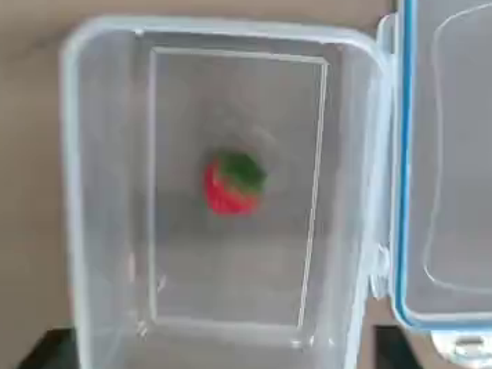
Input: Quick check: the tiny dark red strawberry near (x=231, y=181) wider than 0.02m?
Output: Yes
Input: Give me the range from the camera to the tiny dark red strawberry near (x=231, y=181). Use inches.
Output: 11.0in
